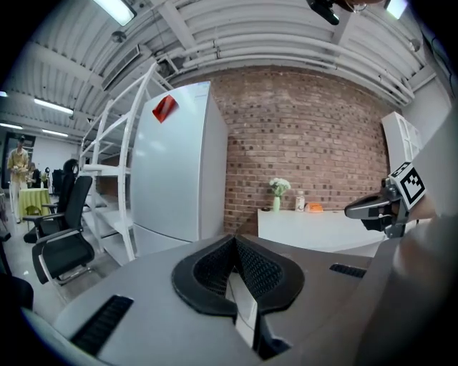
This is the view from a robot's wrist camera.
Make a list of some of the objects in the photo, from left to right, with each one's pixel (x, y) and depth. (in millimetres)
1. orange object: [168, 104], 473 mm
2. white refrigerator: [178, 170], 468 mm
3. green vase: [276, 203], 848 mm
4. white flower bouquet: [279, 186], 838 mm
5. glass jar: [300, 204], 814 mm
6. orange object: [312, 207], 791 mm

